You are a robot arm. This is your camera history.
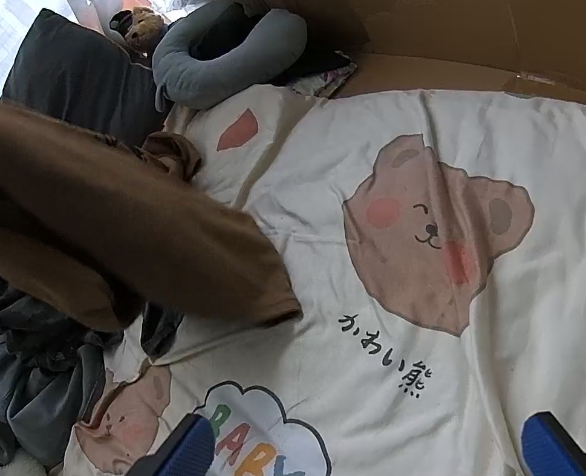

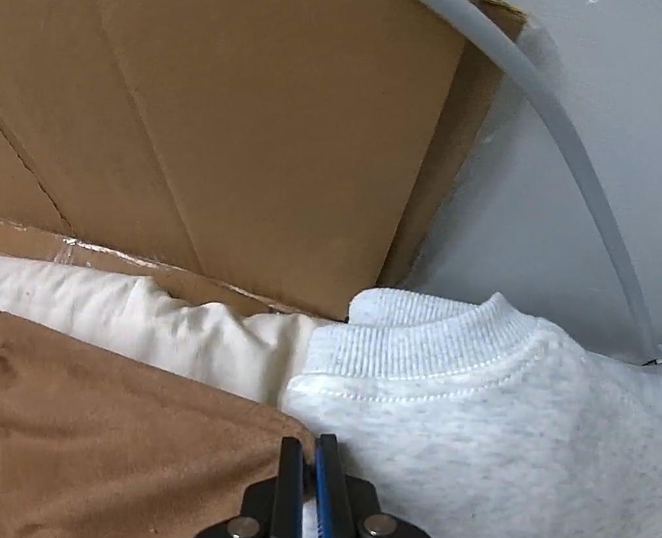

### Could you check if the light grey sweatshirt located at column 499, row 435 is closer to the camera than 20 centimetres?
Yes

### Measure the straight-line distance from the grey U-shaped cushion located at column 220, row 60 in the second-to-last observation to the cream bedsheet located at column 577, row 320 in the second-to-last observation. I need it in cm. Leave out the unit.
62.8

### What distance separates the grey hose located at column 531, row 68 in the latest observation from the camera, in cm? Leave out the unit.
8.6

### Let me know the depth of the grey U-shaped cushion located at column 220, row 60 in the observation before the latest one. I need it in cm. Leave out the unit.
58.9

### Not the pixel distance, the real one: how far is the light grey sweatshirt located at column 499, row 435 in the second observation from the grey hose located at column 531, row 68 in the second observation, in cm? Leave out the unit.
11.7

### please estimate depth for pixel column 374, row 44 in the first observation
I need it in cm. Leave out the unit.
61.3

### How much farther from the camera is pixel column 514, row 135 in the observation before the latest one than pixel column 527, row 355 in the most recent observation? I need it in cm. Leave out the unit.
19.2

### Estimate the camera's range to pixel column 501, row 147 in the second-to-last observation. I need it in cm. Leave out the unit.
32.5

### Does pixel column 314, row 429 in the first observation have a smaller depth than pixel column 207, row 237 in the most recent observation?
No

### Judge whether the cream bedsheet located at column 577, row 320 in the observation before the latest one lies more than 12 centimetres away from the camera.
Yes

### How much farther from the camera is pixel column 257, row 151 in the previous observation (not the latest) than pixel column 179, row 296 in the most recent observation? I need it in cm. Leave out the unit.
28.7

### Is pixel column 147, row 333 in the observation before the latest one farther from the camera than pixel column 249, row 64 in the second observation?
Yes

